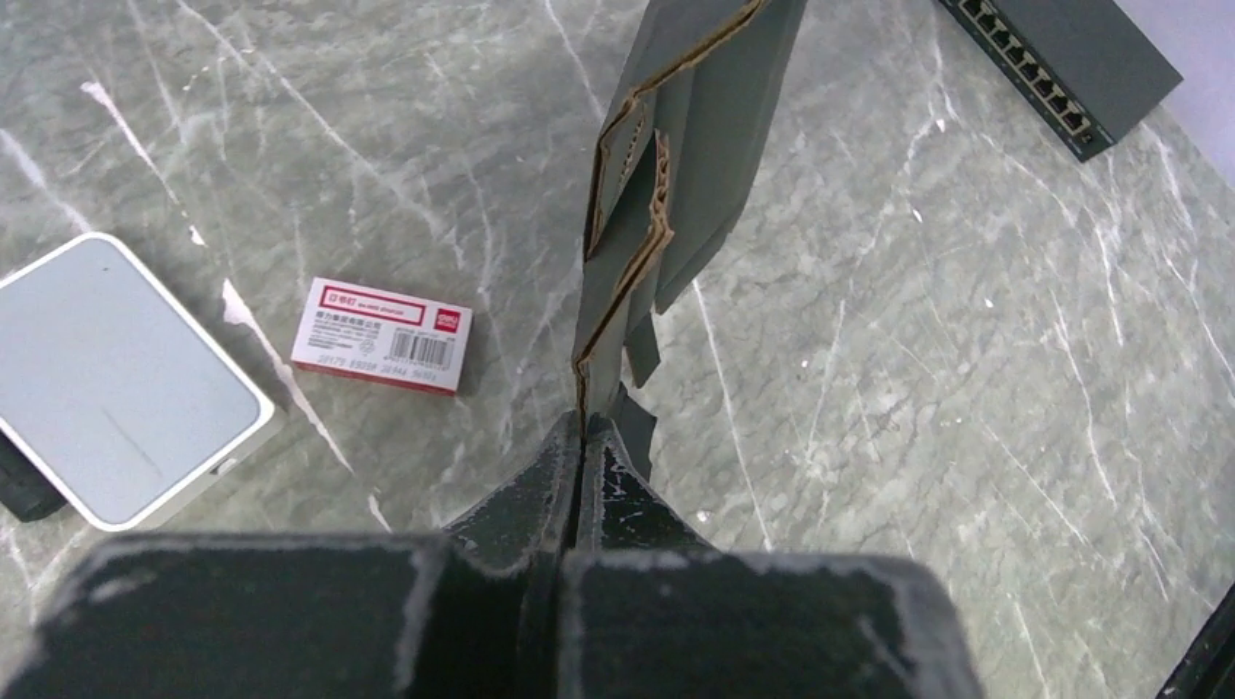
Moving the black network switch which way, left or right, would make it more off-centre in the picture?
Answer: right
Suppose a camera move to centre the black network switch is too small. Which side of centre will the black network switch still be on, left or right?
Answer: right
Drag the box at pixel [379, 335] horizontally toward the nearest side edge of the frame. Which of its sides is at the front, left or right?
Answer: left
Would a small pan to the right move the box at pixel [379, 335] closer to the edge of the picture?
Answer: yes
